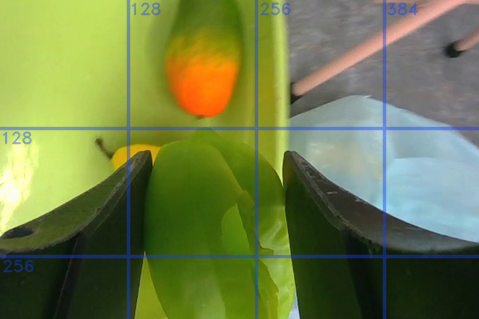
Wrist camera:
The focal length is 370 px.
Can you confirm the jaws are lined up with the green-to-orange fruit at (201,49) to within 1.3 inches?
no
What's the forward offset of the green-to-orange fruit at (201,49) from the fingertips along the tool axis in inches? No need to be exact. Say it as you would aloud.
six inches
